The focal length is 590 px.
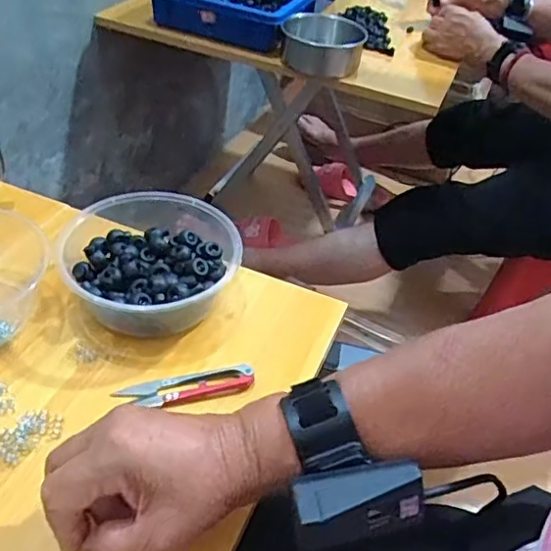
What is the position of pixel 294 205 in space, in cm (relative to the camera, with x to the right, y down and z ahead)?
(4.7, -17.1, 142.7)

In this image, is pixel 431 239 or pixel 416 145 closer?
pixel 431 239

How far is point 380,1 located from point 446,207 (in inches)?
18.70

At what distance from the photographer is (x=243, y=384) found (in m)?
0.435

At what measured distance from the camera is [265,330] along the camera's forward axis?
0.507m

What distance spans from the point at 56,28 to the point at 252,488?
0.817 meters

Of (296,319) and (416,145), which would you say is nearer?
(296,319)

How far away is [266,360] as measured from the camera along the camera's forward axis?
48.3cm

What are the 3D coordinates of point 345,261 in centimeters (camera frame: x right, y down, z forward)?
(13.0, -2.6, 108.7)

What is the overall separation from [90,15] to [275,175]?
62.6cm

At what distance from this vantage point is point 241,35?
885 millimetres

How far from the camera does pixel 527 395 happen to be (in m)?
0.312

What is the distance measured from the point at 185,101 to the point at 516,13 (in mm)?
669

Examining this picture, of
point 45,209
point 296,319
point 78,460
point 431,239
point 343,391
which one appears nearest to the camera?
point 78,460

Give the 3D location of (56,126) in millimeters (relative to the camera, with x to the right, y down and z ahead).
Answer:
(-355, -241, 948)

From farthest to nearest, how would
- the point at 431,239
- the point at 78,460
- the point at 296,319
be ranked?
the point at 431,239, the point at 296,319, the point at 78,460

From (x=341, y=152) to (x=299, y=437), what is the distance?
1.316m

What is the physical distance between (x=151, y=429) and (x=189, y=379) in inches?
4.72

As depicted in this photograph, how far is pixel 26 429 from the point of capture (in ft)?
1.295

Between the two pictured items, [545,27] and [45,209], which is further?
[545,27]

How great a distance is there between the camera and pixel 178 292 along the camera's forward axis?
1.439 ft

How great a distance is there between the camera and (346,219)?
4.803 ft

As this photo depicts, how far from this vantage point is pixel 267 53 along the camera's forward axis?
89.6 centimetres
